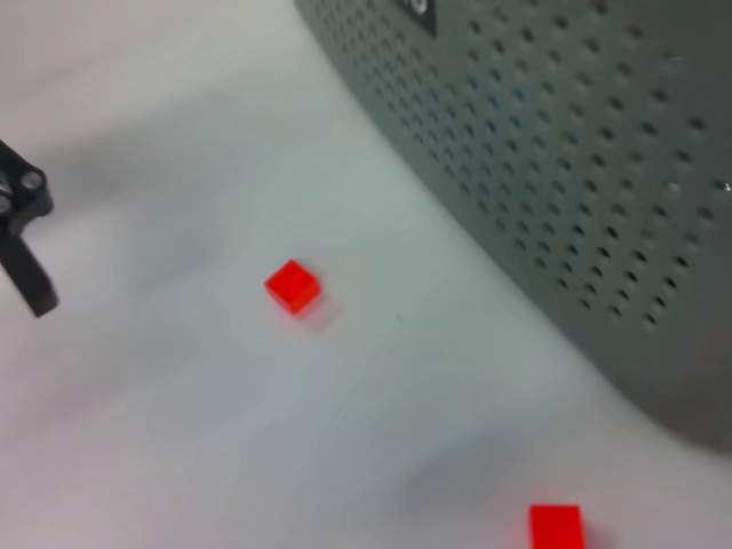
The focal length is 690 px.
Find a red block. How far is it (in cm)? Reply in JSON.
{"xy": [293, 286], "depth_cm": 27.4}
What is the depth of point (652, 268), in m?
0.18
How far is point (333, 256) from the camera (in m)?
0.29
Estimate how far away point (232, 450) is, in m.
0.25
